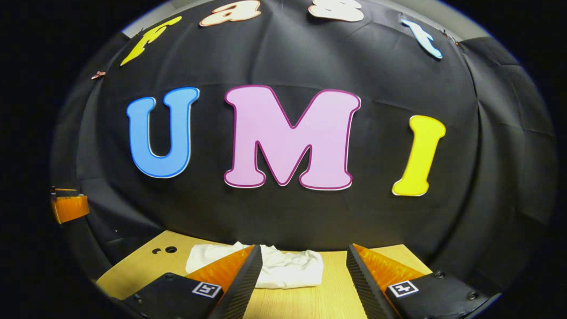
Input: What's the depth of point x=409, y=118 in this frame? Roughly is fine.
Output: about 42 cm
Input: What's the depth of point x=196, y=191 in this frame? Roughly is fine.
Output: about 51 cm
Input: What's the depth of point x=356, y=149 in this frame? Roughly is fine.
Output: about 44 cm
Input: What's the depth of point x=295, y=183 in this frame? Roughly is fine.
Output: about 46 cm
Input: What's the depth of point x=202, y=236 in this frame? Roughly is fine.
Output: about 58 cm
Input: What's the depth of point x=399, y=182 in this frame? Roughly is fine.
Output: about 45 cm
